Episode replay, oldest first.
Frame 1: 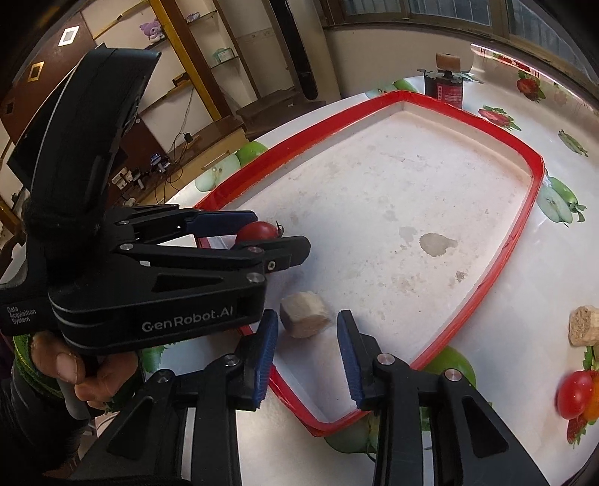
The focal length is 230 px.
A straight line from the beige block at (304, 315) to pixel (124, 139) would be 81 inches long.
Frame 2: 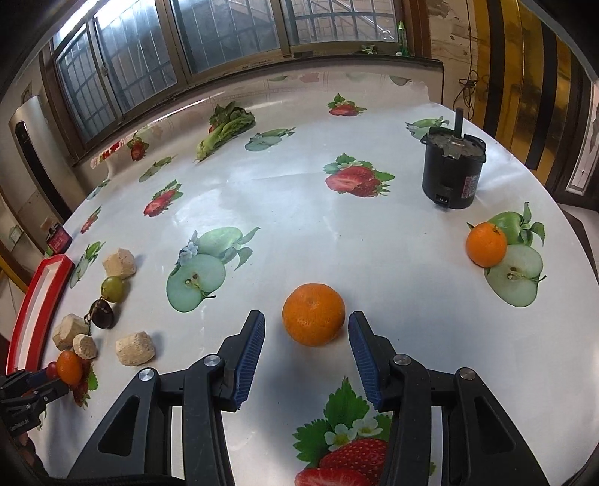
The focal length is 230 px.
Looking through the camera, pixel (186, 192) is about 11 inches away.
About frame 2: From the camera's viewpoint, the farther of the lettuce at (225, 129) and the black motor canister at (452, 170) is the lettuce.
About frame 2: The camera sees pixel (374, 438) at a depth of 4 inches.
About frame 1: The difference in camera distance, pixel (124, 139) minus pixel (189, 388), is 46 inches.
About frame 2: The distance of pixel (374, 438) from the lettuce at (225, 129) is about 19 inches.
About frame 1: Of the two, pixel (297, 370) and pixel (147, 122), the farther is pixel (147, 122).
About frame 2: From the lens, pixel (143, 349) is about 5 inches away.
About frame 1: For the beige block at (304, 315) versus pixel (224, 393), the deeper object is the beige block at (304, 315).
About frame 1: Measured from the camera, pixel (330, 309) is 6 inches away.
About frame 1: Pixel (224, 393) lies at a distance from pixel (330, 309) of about 4 inches.
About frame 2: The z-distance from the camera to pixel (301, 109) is 16 inches.
